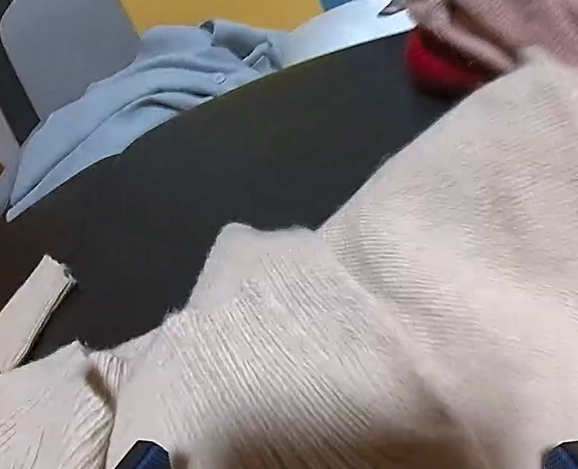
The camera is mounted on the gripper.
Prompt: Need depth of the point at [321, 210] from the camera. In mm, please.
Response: ~261 millimetres.

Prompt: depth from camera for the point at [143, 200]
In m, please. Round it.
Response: ~0.38 metres.

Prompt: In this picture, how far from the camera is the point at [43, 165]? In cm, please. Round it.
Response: ~82 centimetres.

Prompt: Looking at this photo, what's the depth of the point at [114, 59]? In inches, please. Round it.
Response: ~37 inches.

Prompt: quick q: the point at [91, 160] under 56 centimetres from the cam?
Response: No.

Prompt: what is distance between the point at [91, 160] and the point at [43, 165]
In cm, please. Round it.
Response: ~17 centimetres.

